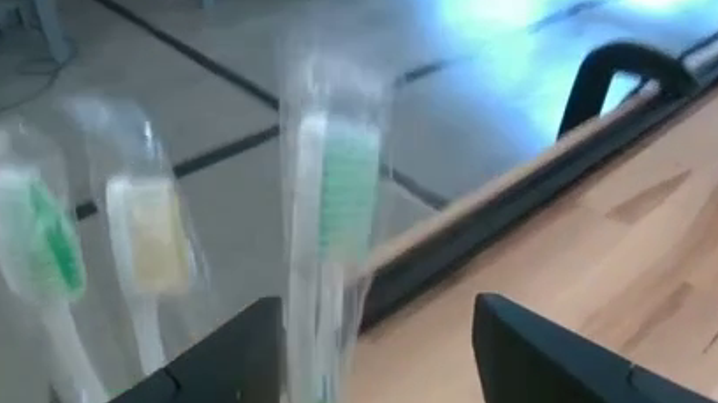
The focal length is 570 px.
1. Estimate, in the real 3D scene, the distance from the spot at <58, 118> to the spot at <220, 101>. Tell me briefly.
About 0.67 m apart.
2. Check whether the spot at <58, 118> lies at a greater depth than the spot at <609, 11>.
No
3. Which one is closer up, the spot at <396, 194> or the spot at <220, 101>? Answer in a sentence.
The spot at <396, 194> is closer to the camera.
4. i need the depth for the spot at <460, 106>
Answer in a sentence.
It's about 2.44 m away.
